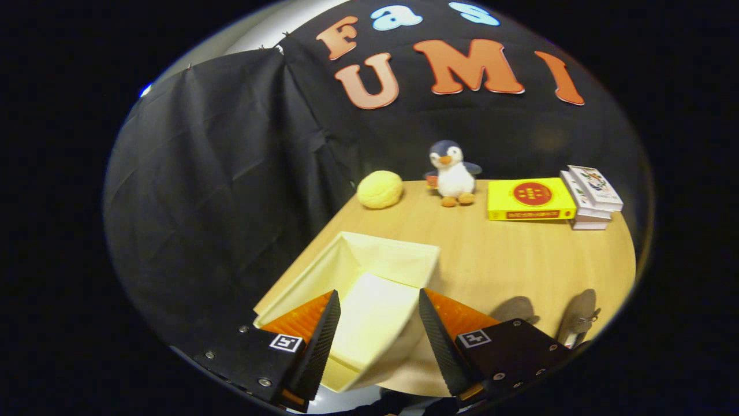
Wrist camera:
i need the depth for the point at x=400, y=274
34.5 centimeters
At which pixel can you see a yellow round cushion, and how far away, in cm? Not visible? Then just say "none".
x=379, y=189, 61.4 centimeters
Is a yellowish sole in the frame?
No
Give a pixel on a cream fabric storage box, and its distance along the optical axis in cm. Not visible? Then just say "none".
x=388, y=245, 29.1 centimeters
Is the point at x=310, y=220 nearer to the point the photo was taken from than the point at x=303, y=317?
No
please estimate depth for the wooden table at x=508, y=260
Not visible? Then just say "none".
33.3 centimeters
